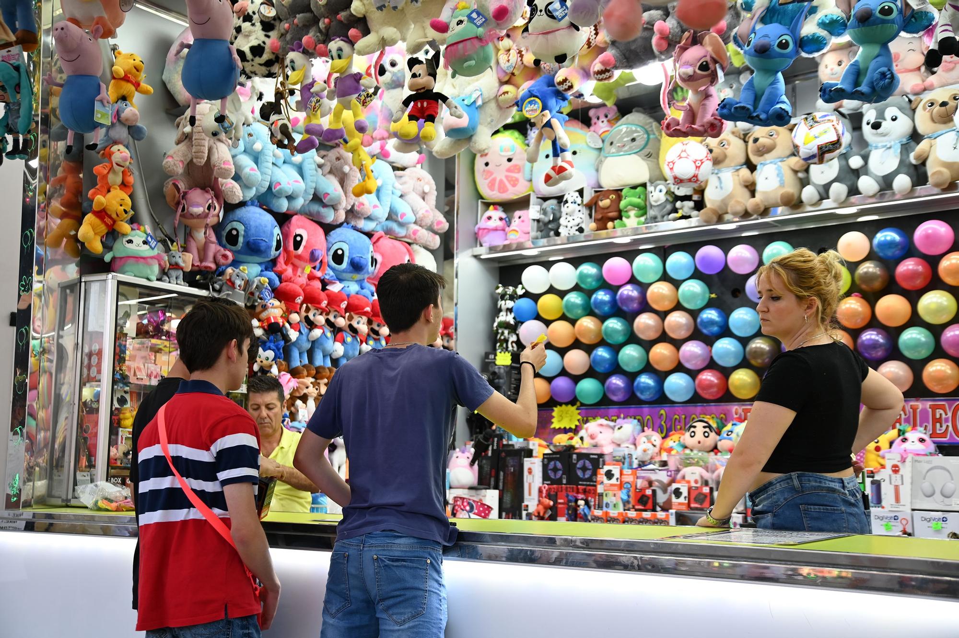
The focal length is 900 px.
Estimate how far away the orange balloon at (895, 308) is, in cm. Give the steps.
Edge pixels: (874, 310), (911, 310)
Actual size ≈ 21.8 cm
Size in the image = 911 - 874 = 37 px
Distance from the camera = focal length · actual size / size in the image = 900 · 21.8 / 37 = 530.3 cm
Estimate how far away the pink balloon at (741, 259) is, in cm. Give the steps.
Edge pixels: (726, 259), (759, 259)
Actual size ≈ 21.0 cm
Size in the image = 759 - 726 = 33 px
Distance from the camera = focal length · actual size / size in the image = 900 · 21.0 / 33 = 572.7 cm
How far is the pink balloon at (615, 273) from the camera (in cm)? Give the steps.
Edge pixels: (602, 271), (632, 271)
Actual size ≈ 21.2 cm
Size in the image = 632 - 602 = 30 px
Distance from the camera = focal length · actual size / size in the image = 900 · 21.2 / 30 = 636.0 cm
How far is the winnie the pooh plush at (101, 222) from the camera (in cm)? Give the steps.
Edge pixels: (78, 239), (130, 200)
Actual size ≈ 31.7 cm
Size in the image = √((130 - 78)² + (239 - 200)²) = 65 px
Distance from the camera = focal length · actual size / size in the image = 900 · 31.7 / 65 = 438.9 cm
